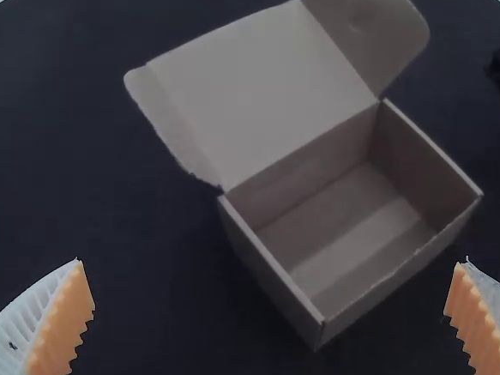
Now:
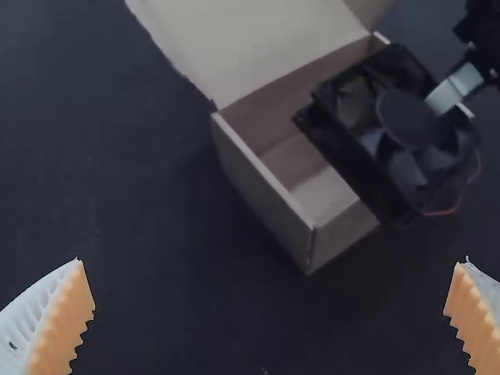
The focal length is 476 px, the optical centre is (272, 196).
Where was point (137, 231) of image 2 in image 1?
[143, 305]
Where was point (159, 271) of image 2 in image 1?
[167, 346]
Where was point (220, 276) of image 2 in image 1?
[228, 353]
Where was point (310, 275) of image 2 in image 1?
[317, 351]
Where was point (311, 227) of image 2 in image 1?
[320, 322]
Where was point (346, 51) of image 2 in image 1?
[354, 122]
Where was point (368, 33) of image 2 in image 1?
[377, 101]
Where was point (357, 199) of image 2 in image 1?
[365, 292]
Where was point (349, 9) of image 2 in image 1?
[358, 74]
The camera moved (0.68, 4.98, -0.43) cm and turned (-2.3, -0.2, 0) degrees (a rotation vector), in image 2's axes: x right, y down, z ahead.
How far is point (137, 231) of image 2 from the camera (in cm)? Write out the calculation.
In image 1: (143, 305)
Lens distortion: too large to triangulate
Depth ~ 40.8 cm
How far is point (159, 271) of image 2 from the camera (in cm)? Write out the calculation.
In image 1: (167, 346)
Lens distortion: too large to triangulate
Depth ~ 38.8 cm
